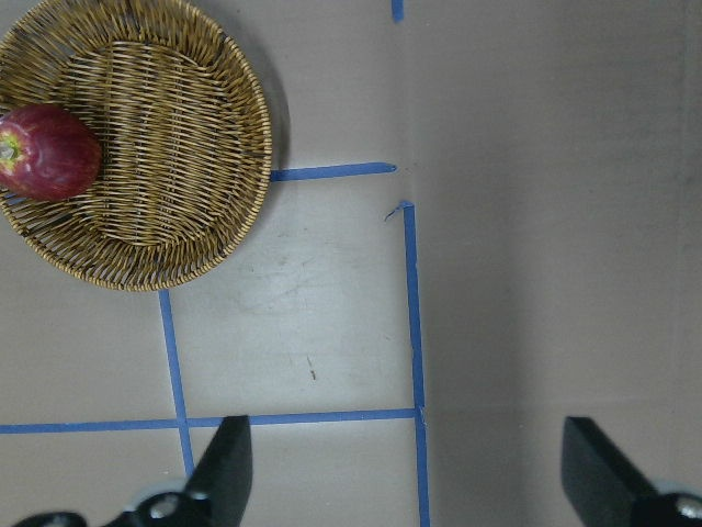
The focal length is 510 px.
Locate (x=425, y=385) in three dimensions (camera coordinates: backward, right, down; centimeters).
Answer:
(-49.8, 6.3, 11.9)

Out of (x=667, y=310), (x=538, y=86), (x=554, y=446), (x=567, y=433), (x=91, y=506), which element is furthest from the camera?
(x=91, y=506)

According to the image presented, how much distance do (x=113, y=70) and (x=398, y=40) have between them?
251 mm

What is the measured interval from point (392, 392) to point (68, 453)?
34.8 cm

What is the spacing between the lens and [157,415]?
0.521m

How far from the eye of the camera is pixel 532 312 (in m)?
0.478

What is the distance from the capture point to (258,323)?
1.626 feet

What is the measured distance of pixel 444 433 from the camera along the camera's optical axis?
1.662ft

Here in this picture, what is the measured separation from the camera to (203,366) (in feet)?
1.667

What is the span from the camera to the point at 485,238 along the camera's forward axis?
1.533ft

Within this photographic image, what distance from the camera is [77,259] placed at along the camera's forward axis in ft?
1.515

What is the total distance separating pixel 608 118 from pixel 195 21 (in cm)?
35.5

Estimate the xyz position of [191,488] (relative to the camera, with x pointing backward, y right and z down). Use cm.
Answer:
(-10.5, -3.5, 4.6)

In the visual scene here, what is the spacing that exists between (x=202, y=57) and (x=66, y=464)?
44.0cm

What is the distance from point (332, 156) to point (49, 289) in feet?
1.006

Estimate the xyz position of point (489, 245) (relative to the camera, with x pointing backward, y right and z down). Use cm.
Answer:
(-46.8, 11.8, -1.6)

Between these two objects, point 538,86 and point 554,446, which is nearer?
point 538,86

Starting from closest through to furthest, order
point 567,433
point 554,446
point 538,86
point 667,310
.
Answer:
point 567,433
point 538,86
point 667,310
point 554,446

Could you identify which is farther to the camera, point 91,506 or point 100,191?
point 91,506

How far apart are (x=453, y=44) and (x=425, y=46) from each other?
24mm

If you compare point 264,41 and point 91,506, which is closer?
point 264,41

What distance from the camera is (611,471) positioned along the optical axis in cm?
11.0

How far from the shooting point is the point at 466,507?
521mm
